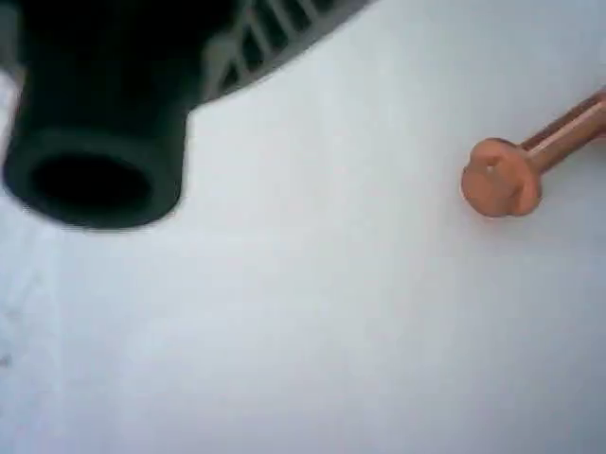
Query: Under 12 cm from the camera, the spot at (250,96)? Write 1 for yes and 0 for no.
Result: 0
Query: How far away does the spot at (596,86) sit from the point where this was shot?
Result: 20.1 cm
Query: How far would I have to move to get from the spot at (537,84) to the spot at (596,86) in a straight line?
Result: 2.7 cm
Query: How far back from the lens is the spot at (517,229)?
Result: 22.3 cm
